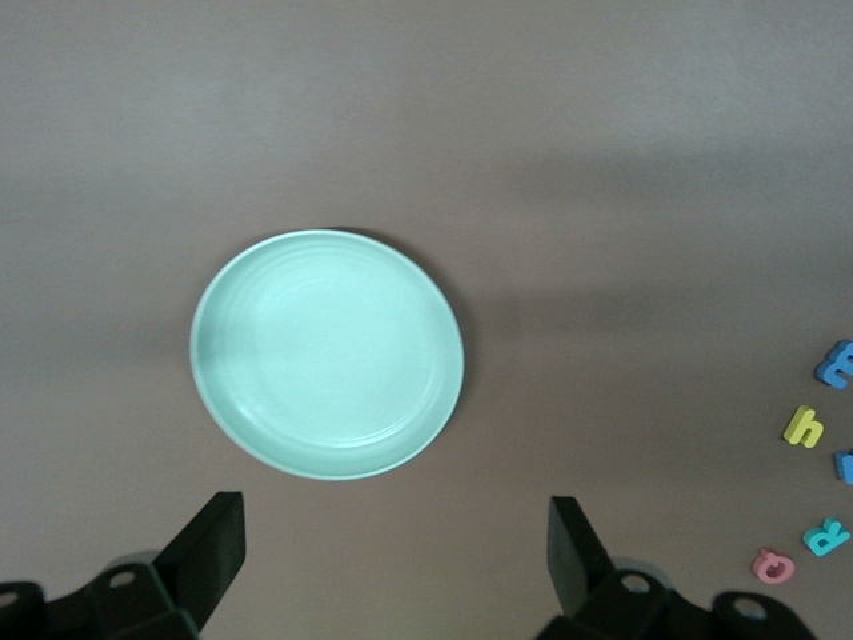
[request] For a 0.4 m opening, is the plate narrow enough? Answer yes or no.
[reply] Yes
[request] what is distance of the plate to the camera
Report lengths in meters. Digits only.
[reply] 0.405
